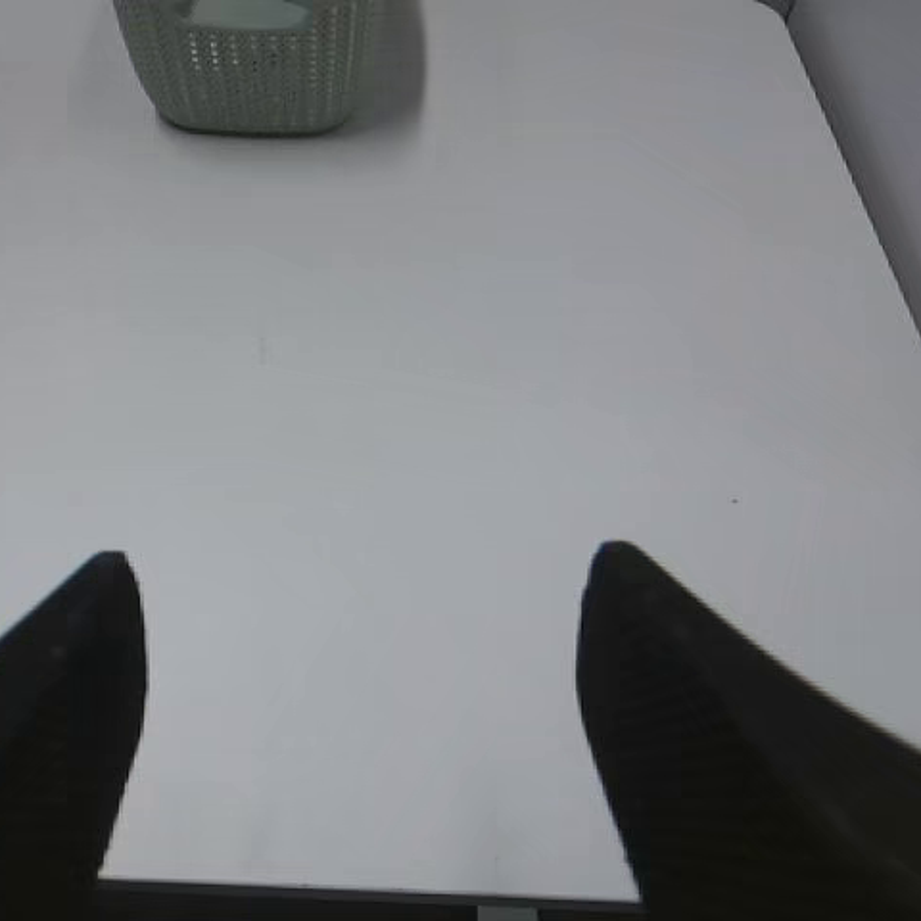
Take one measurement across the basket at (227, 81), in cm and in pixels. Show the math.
True size: about 12.6 cm
Edge pixels: (135, 67), (367, 67)
Apparent size = 367 - 135 = 232 px
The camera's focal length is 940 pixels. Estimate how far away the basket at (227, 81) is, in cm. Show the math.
Depth = focal length * true size / apparent size = 940 * 12.6 / 232 = 51.1 cm
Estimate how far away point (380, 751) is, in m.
0.33
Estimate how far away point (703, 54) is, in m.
0.61
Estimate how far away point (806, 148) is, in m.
0.55
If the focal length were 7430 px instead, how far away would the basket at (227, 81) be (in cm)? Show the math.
Depth = focal length * true size / apparent size = 7430 * 12.6 / 232 = 403.5 cm
